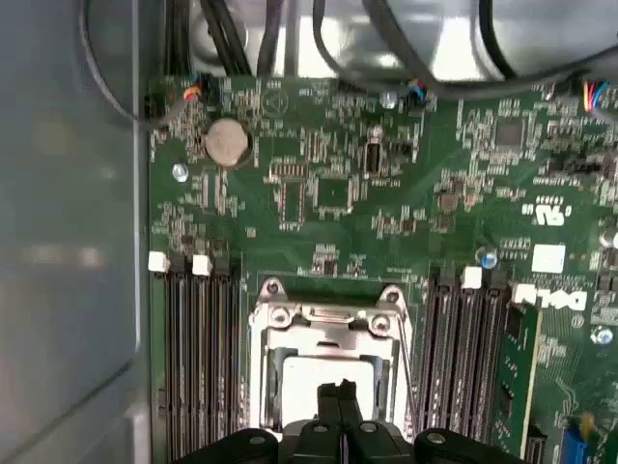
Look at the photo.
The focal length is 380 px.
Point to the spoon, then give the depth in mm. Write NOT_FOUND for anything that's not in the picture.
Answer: NOT_FOUND
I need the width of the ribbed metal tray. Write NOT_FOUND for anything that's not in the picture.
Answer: NOT_FOUND
